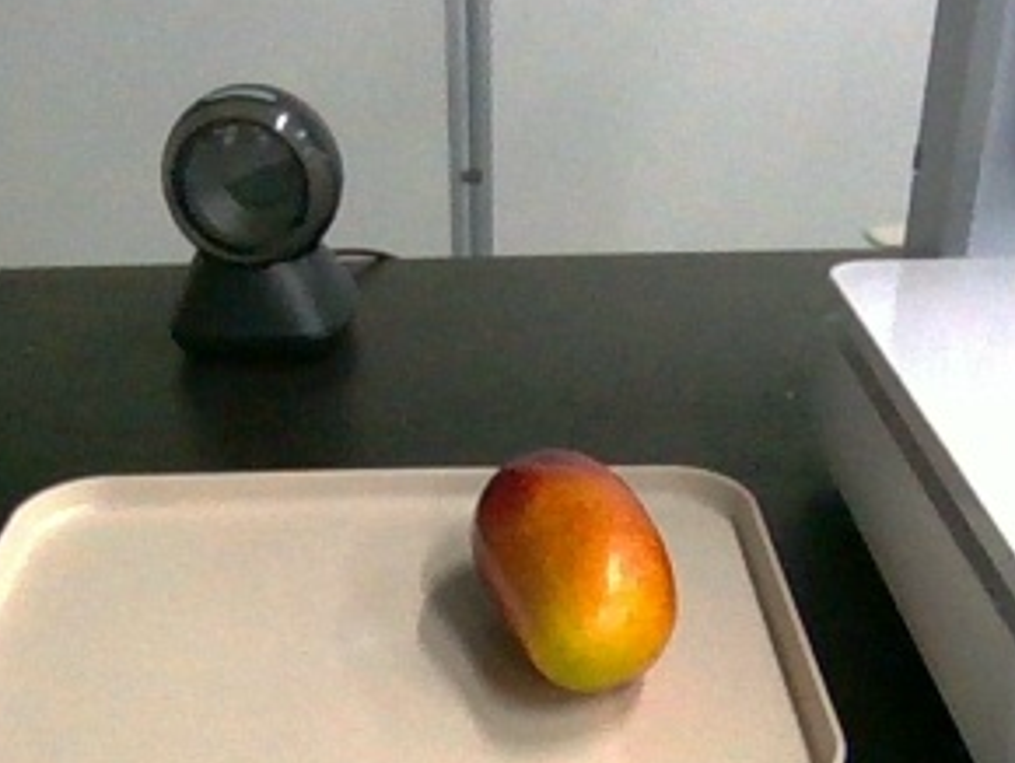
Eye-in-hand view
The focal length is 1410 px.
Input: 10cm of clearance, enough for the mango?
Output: Yes
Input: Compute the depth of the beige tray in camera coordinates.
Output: ~50.1cm
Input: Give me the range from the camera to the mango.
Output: ~45.3cm
